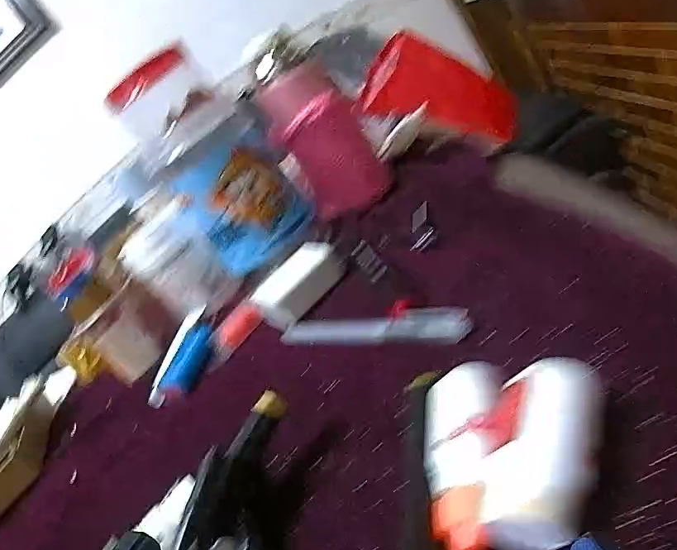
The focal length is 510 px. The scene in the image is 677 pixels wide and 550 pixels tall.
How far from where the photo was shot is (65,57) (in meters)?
1.471

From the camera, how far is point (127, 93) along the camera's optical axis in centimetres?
38.7

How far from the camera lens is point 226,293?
48.5 centimetres

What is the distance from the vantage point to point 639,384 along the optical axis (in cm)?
16.1

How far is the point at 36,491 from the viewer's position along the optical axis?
0.430 metres

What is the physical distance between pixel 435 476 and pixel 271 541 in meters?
0.085

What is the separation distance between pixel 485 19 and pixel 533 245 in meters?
1.357

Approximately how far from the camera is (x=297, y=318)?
0.363 metres

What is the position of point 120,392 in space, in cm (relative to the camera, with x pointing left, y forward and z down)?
(22.8, 48.3, 11.2)

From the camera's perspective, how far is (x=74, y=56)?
1.476 metres

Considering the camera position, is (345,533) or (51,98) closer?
(345,533)

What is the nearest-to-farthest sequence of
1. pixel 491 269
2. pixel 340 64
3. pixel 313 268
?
1. pixel 491 269
2. pixel 313 268
3. pixel 340 64

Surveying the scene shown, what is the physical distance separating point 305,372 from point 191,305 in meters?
0.209

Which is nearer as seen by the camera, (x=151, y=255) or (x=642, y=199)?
(x=151, y=255)

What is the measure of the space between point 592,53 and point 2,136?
179.6cm

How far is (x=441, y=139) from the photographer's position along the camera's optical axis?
1.509 ft

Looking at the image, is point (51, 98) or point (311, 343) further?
point (51, 98)

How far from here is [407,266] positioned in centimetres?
33.8

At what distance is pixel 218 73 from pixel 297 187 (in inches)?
53.58

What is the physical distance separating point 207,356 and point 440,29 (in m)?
1.648

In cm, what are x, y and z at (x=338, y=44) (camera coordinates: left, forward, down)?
(0.7, 148.8, -73.4)

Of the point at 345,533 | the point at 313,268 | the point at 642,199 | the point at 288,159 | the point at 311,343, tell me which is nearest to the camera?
the point at 345,533

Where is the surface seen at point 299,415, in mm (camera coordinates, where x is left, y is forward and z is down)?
(22, 275, 78)
